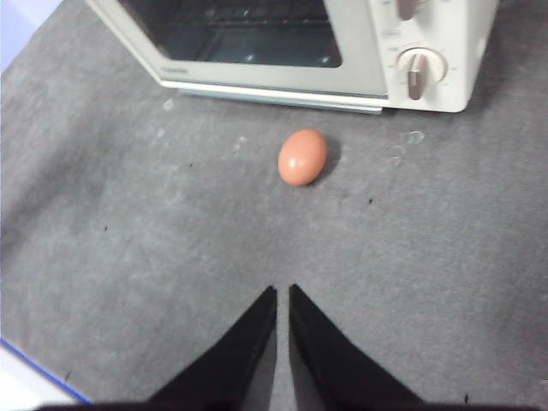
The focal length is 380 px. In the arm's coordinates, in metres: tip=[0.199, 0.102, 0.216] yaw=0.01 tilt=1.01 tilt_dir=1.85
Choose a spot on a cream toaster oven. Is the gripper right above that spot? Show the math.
Cream toaster oven: pixel (366, 56)
Where the gripper would land: (387, 389)
Error right in the picture ≈ 0.033 m (as if seen from straight overhead; perspective puts the point's pixel left of the landing spot)
Error up in the picture ≈ 0.232 m
Picture right, in the arm's axes = (cos(yaw), sin(yaw)) = (cos(0.01), sin(0.01)) = (1.000, 0.010)
Picture up, in the arm's axes = (-sin(yaw), cos(yaw)) = (-0.010, 1.000)
Move = error right * picture right + error up * picture up = 0.033 * (1.000, 0.010) + 0.232 * (-0.010, 1.000) = (0.031, 0.232) m
Goal = tip + move = (0.199, 0.102) + (0.031, 0.232) = (0.230, 0.334) m
Length of the move = sqrt(0.031^2 + 0.232^2) = 0.234 m
Lined up (within 0.02 m)? 0.234 >= 0.02, so no
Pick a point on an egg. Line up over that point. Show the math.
Egg: pixel (303, 153)
Where the gripper would land: (387, 389)
Error right in the picture ≈ -0.039 m
Error up in the picture ≈ 0.191 m
Picture right, in the arm's axes = (cos(yaw), sin(yaw)) = (cos(0.01), sin(0.01)) = (1.000, 0.010)
Picture up, in the arm's axes = (-sin(yaw), cos(yaw)) = (-0.010, 1.000)
Move = error right * picture right + error up * picture up = -0.039 * (1.000, 0.010) + 0.191 * (-0.010, 1.000) = (-0.041, 0.191) m
Goal = tip + move = (0.199, 0.102) + (-0.041, 0.191) = (0.158, 0.293) m
Length of the move = sqrt((-0.041)^2 + 0.191^2) = 0.195 m
Lined up before moving (within 0.02 m)? 0.195 >= 0.02, so no
